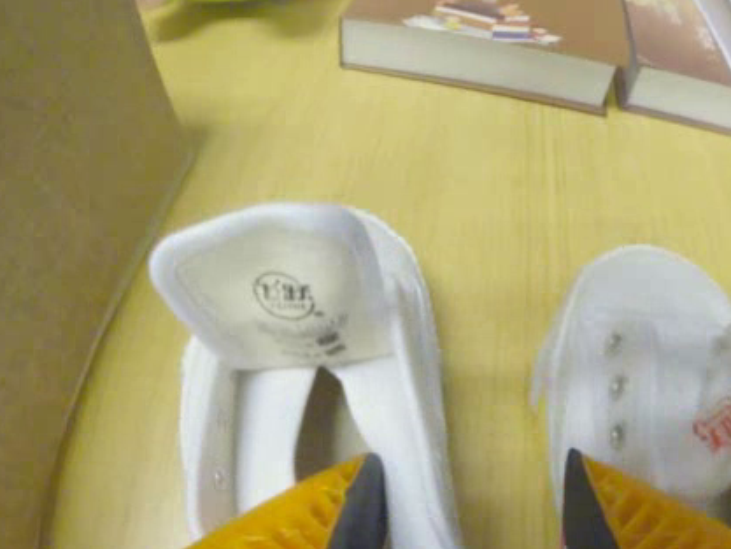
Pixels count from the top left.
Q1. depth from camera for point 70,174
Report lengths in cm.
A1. 20.5 cm

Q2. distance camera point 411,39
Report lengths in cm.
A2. 30.7 cm

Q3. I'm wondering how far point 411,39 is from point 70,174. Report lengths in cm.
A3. 20.7 cm

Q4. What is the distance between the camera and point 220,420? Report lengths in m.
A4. 0.177 m

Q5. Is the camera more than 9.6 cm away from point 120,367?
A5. yes

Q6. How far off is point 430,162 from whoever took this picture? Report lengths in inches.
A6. 11.6 in

